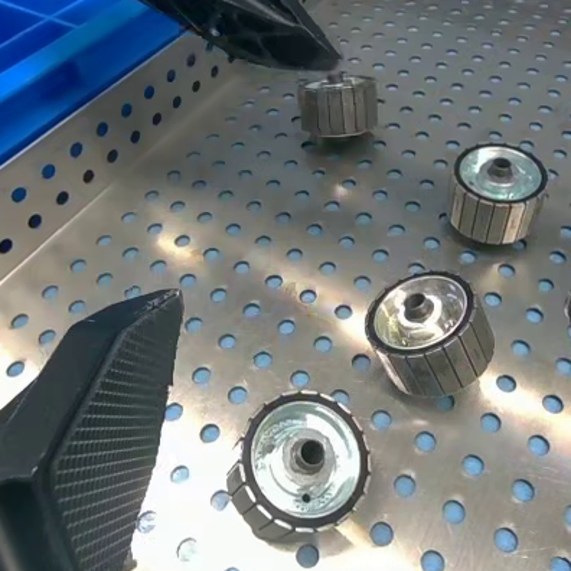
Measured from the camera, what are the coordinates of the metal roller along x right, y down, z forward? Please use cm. (3.7, 2.8, 18.2)
